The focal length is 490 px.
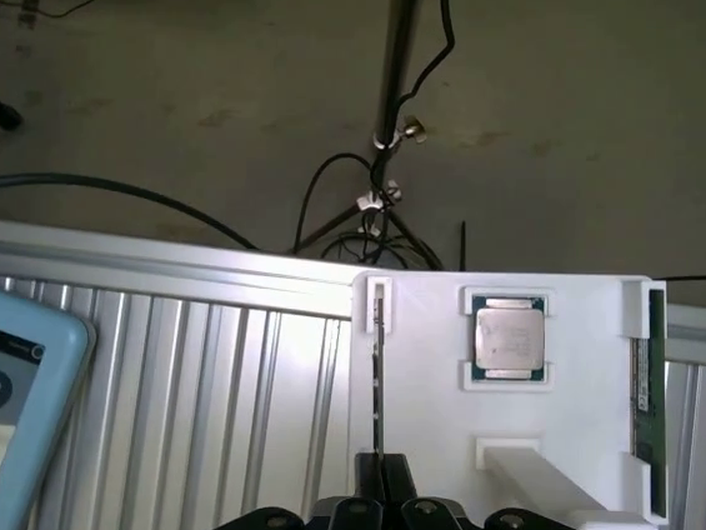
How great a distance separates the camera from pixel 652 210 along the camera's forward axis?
121.3 centimetres

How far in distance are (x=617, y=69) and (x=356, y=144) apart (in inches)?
27.25

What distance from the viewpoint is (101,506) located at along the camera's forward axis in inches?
12.30

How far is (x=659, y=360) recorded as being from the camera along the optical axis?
292 millimetres

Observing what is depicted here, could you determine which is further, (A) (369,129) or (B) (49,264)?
(A) (369,129)

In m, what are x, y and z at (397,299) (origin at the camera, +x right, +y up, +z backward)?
(0.029, -0.023, -0.321)

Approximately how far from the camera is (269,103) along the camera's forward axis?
124.7 centimetres

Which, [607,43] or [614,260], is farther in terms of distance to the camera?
[607,43]

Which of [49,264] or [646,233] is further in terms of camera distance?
[646,233]

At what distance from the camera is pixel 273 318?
0.328 meters

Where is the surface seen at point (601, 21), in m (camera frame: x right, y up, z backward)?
(0.637, 0.623, -1.284)

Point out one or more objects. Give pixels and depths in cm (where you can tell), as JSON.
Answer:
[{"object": "flat white plastic holder", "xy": [434, 391], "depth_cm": 31.4}, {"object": "thin dark ram", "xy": [376, 360]}]

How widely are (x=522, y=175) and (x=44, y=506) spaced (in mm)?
1166

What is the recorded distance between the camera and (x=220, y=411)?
321mm

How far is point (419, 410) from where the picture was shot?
0.313m

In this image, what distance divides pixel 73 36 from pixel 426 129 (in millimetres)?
939

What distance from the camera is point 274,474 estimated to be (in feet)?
1.041

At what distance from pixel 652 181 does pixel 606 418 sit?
44.09 inches
